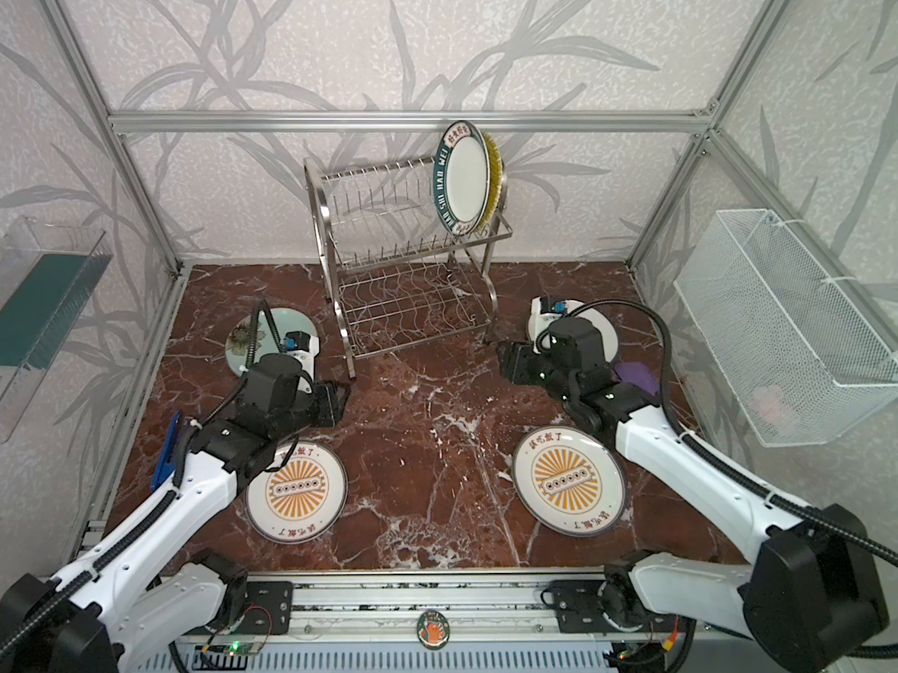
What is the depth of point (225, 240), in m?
1.231
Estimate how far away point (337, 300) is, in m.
0.952
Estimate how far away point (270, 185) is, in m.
1.110
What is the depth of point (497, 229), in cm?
91.2
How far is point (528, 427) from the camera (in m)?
0.954
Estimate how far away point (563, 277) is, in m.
1.219
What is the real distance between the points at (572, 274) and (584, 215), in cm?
14.6
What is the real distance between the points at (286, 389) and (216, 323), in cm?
56.6
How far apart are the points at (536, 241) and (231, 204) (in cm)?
76.7
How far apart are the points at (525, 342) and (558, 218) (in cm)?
55.1
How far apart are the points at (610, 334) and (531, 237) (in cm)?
31.8
